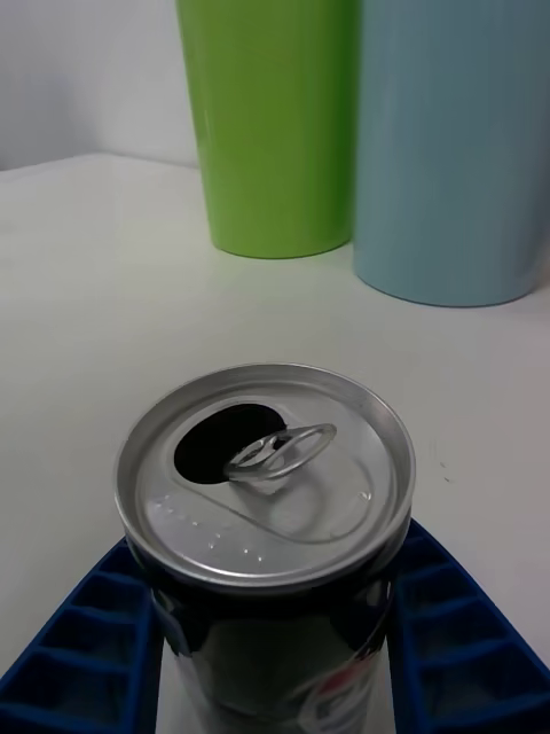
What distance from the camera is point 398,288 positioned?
0.341 metres

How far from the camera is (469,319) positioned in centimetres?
31.6

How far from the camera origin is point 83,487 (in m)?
0.208

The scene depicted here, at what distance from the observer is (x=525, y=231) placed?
0.302 meters

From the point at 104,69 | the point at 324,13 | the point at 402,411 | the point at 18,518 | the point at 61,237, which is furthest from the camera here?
the point at 104,69

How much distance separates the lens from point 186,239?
48.3cm

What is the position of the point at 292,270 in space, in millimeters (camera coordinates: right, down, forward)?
(20, -89, 400)

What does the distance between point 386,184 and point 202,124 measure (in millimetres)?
175

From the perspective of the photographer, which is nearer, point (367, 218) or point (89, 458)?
point (89, 458)

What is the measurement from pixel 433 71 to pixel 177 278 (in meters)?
0.244

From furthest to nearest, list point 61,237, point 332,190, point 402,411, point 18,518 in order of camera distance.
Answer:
point 61,237
point 332,190
point 402,411
point 18,518

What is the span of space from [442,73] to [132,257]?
0.309 m

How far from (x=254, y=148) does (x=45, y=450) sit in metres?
0.282

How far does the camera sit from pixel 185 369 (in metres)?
0.282

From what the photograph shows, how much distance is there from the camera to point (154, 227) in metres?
0.517

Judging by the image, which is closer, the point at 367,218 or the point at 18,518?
the point at 18,518

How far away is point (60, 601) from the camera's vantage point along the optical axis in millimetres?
165

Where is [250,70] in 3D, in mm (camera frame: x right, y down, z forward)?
(-15, -226, 335)

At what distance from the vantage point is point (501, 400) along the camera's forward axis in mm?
243

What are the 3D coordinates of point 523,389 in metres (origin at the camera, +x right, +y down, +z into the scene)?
(0.141, 0.011, 0.250)

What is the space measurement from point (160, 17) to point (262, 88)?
451mm

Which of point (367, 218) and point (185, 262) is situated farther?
point (185, 262)

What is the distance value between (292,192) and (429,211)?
132 millimetres
